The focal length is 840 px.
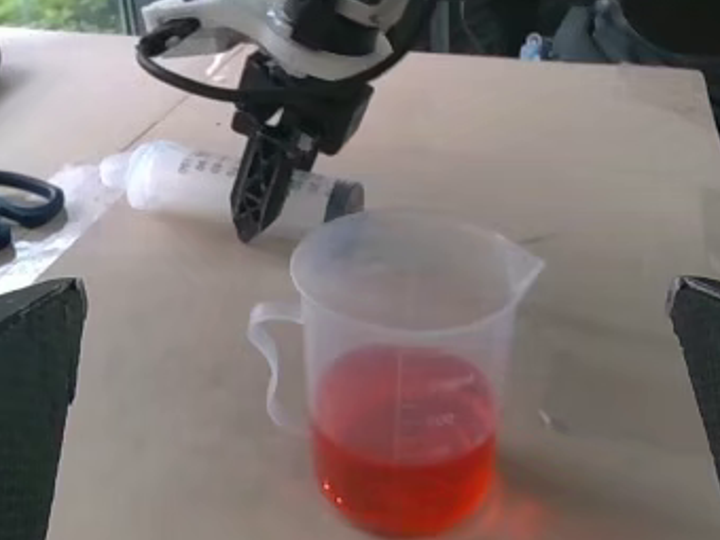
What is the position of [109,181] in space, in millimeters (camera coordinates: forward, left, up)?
(511, 156, 55)

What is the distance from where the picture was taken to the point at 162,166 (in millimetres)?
468

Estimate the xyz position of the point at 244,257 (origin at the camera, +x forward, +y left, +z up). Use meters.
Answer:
(0.433, 0.060, 0.007)

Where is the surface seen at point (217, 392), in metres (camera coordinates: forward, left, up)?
(0.341, 0.059, -0.050)

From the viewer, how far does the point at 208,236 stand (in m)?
0.453

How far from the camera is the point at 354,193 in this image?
45.5 cm

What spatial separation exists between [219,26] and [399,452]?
22.9 centimetres

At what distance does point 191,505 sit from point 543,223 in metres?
0.260

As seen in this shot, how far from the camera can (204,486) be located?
0.299m

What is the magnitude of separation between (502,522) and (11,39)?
2.355ft

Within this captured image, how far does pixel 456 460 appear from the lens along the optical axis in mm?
269

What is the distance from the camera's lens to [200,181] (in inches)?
18.19

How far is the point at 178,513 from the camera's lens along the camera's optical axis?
0.288 m

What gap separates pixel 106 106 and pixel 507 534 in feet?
1.538

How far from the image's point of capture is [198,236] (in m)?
0.453

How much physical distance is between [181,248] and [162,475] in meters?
0.166

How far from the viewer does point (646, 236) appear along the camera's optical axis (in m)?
0.450
